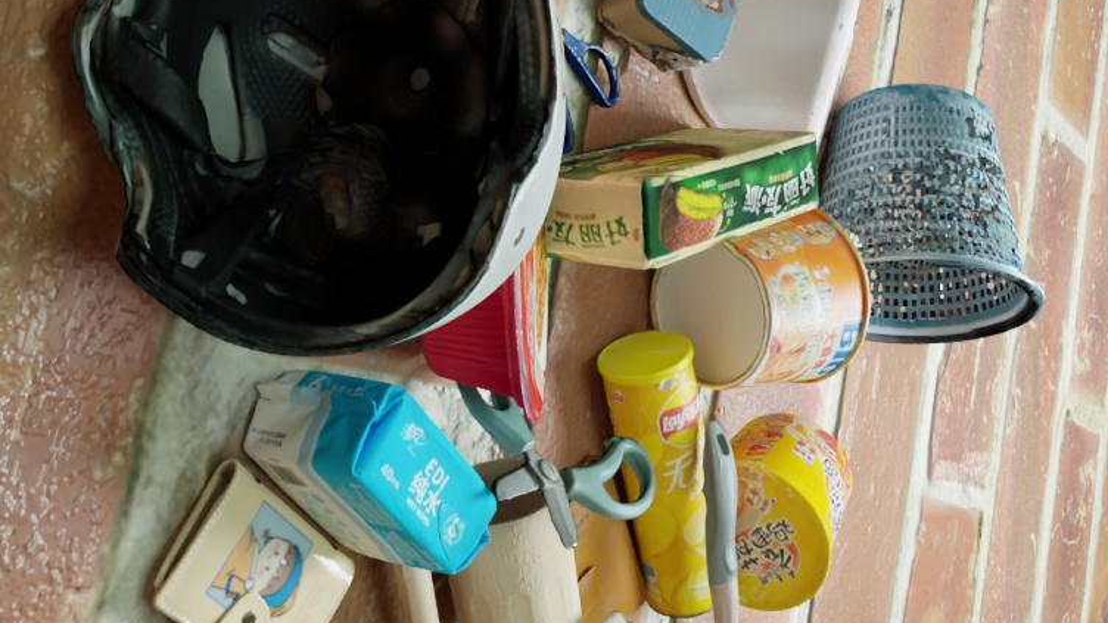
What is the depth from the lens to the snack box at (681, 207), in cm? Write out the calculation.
Edges: (545, 228), (817, 164)
Actual size across the line of sight ≈ 20.2 cm
Size in pixels = √((817 - 545)² + (228 - 164)²) = 279 px
Focal length ≈ 1350 px
Depth = focal length × actual size / size in pixels = 1350 × 20.2 / 279 = 97.7 cm
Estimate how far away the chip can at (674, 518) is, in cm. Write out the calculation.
Edges: (640, 331), (702, 614)
Actual size across the line of sight ≈ 22.0 cm
Size in pixels = √((702 - 640)² + (614 - 331)²) = 290 px
Depth = focal length × actual size / size in pixels = 1350 × 22.0 / 290 = 102.4 cm
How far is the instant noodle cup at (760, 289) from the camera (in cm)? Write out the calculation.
Edges: (650, 299), (870, 299)
Actual size across the line of sight ≈ 17.1 cm
Size in pixels = 870 - 650 = 220 px
Depth = focal length × actual size / size in pixels = 1350 × 17.1 / 220 = 104.9 cm
